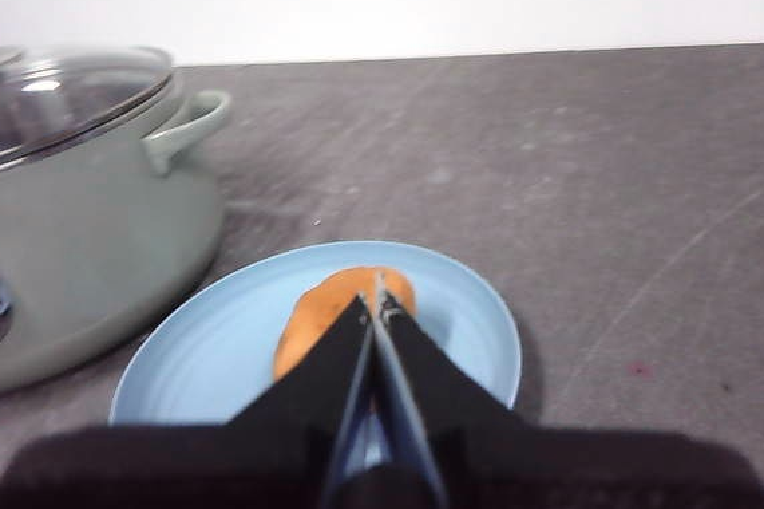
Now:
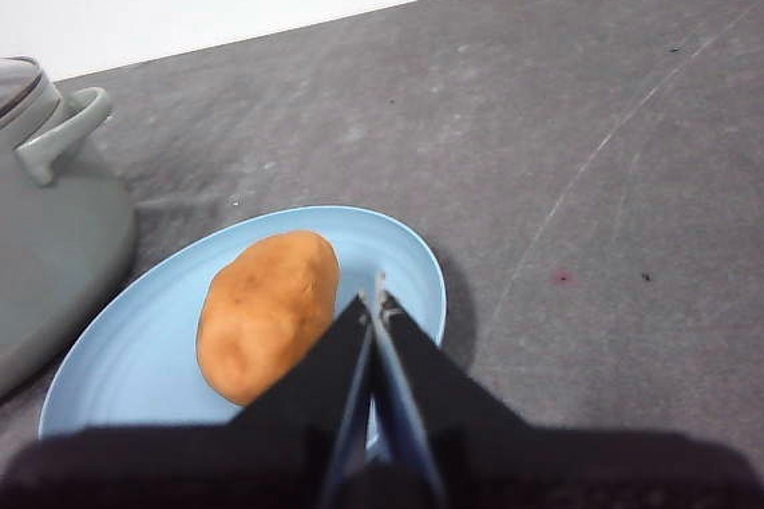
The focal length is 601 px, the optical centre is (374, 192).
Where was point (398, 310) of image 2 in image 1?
on the gripper
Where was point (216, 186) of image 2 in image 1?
[300, 201]
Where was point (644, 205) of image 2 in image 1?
[733, 312]
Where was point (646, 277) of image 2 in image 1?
[726, 388]
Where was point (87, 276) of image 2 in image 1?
[176, 267]
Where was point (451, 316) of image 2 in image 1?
[520, 386]
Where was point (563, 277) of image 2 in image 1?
[639, 370]
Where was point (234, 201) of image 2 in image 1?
[316, 220]
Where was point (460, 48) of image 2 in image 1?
[558, 110]
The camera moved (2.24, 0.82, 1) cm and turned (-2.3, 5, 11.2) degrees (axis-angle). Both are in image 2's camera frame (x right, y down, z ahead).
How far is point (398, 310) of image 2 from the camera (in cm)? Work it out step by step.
In image 1: it moves with the camera, so can't triangulate
Estimated depth ≈ 11.8 cm
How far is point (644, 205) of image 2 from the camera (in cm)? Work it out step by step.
In image 1: (733, 312)
Lens distortion: small
Corrected for the turn = (733, 312) rotated by (2.3, -5, -11.2) degrees = (677, 219)
Shift in x = 677 − 644 = 33 px
Pixels from centre = 677 − 374 = 303 px
Depth = (focal length × move right − pixels from centre × move ahead) / shift = (601 × 2.24 − 303 × 1) / 33 = (1346.24 − 303) / 33 = 1043.24 / 33 = 31.6 cm
